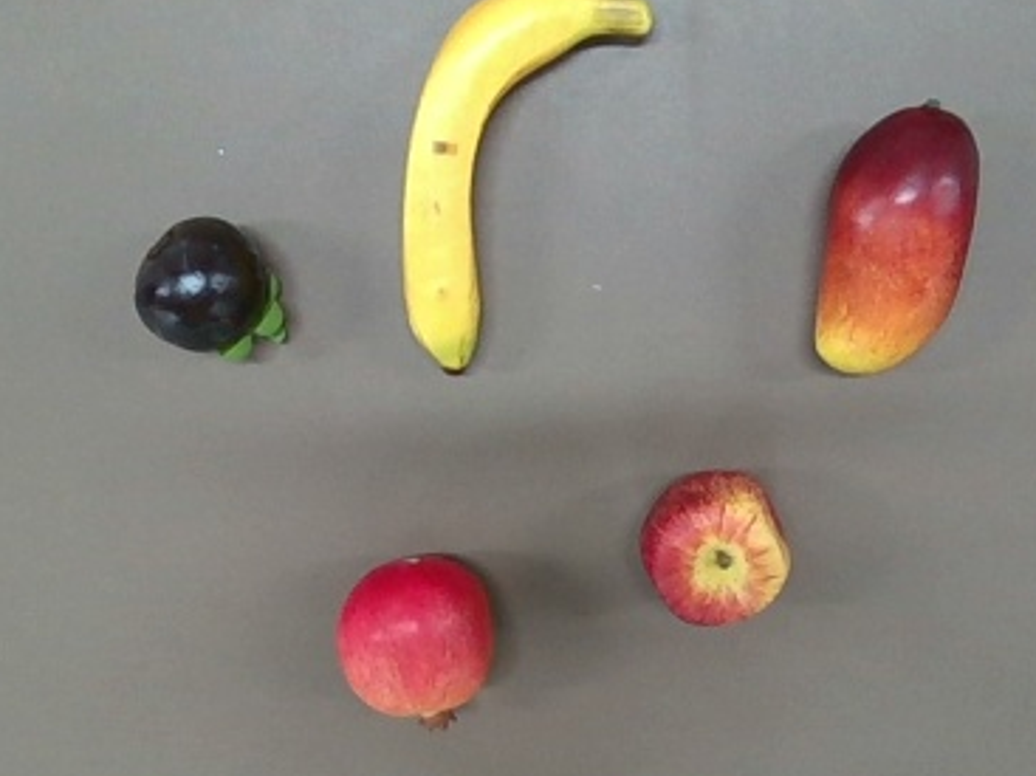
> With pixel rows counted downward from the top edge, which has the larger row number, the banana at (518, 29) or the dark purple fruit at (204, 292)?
the dark purple fruit
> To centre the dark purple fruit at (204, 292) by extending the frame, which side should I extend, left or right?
left
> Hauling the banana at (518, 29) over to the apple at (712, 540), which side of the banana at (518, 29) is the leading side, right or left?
right
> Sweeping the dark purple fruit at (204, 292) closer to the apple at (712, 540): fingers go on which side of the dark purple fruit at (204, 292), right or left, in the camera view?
left
